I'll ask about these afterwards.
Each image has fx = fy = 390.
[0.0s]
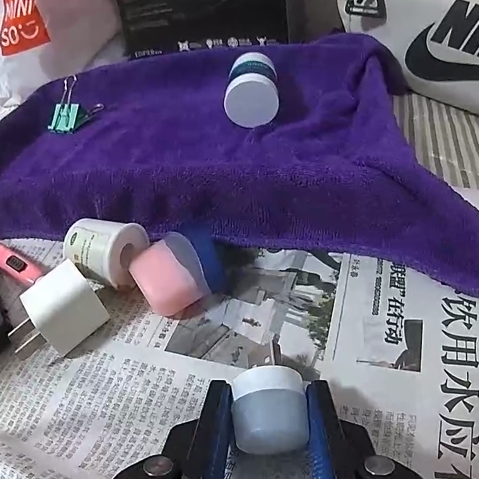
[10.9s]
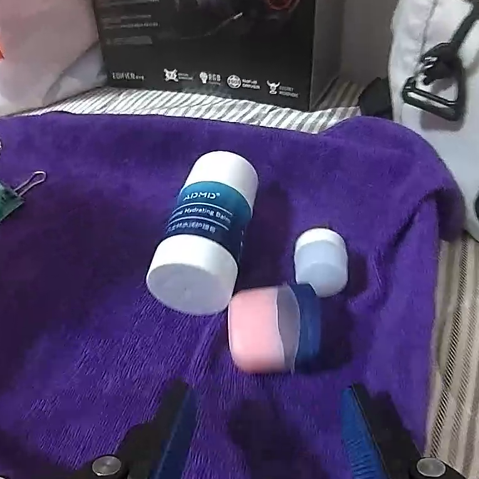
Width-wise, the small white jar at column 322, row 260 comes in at 0.9 inches.
